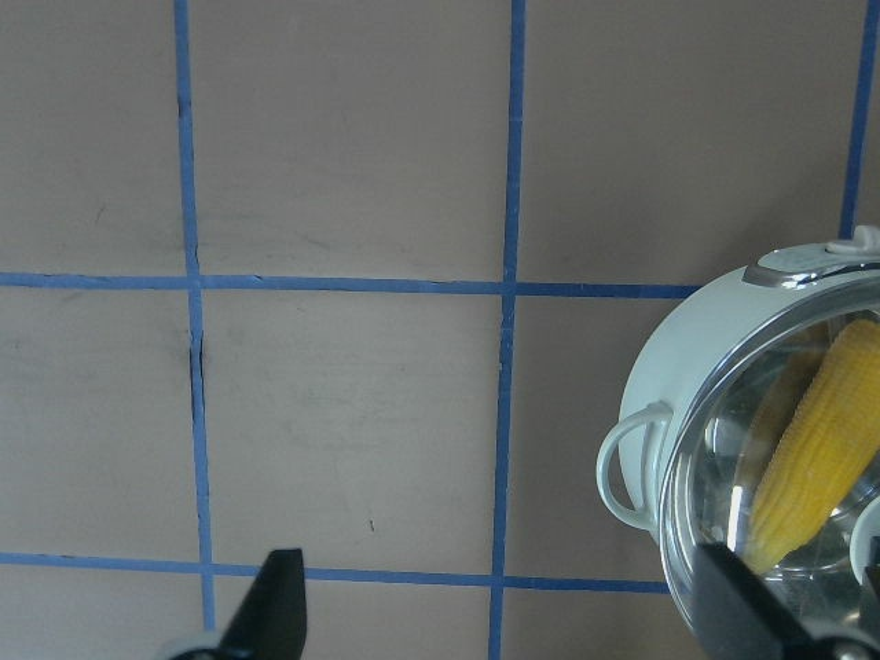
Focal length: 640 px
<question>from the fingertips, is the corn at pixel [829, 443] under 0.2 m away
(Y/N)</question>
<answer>N</answer>
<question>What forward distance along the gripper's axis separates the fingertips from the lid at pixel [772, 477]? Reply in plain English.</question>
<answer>I'd say 0.247 m.</answer>
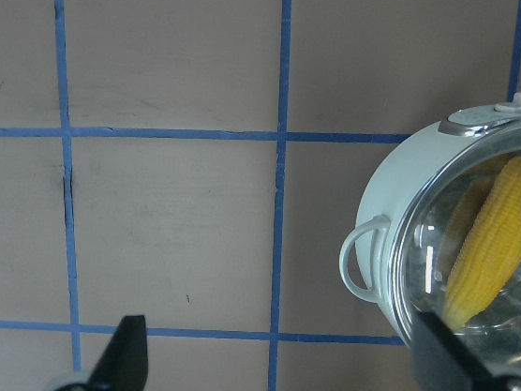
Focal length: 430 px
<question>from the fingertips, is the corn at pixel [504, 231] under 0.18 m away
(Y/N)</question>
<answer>N</answer>
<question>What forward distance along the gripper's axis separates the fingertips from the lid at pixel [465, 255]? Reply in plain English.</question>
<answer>I'd say 0.245 m.</answer>
